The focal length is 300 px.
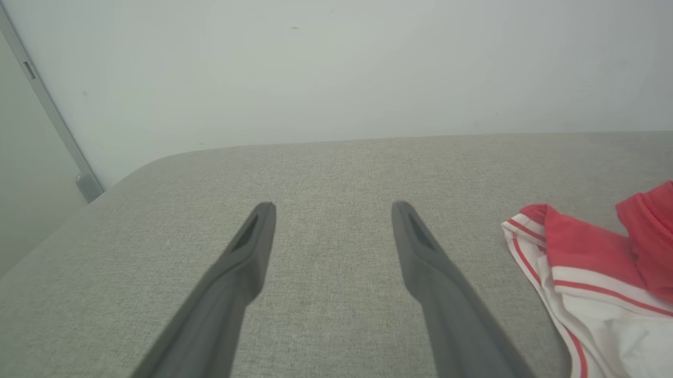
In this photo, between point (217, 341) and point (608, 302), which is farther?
point (608, 302)

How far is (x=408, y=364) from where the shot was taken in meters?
0.181

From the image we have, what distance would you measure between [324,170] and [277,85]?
33.9 cm

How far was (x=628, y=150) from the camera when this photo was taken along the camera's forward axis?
1.196ft

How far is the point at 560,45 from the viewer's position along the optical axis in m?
0.547

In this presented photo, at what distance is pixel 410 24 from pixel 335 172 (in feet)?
1.210

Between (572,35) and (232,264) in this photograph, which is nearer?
(232,264)

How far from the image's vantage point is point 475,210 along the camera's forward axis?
0.933ft

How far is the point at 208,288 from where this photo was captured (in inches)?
2.78

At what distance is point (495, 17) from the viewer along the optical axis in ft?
1.746

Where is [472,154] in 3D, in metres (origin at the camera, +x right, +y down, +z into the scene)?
(0.183, -0.046, 0.388)

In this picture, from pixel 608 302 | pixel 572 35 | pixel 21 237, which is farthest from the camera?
pixel 21 237

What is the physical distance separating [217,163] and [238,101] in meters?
0.271

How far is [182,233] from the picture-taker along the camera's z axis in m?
0.308

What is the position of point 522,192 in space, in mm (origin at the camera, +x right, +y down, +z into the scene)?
(196, 3, 302)

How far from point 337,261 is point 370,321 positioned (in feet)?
0.200

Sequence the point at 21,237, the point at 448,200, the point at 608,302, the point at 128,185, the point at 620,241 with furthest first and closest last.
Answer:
the point at 21,237, the point at 128,185, the point at 448,200, the point at 620,241, the point at 608,302

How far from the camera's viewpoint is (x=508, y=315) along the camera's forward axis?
0.197m

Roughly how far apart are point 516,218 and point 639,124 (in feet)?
2.233

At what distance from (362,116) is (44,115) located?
0.756 m

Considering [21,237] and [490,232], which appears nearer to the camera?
[490,232]

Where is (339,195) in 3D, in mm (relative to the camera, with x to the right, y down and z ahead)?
(4, 7, 331)

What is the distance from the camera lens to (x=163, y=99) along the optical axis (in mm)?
683
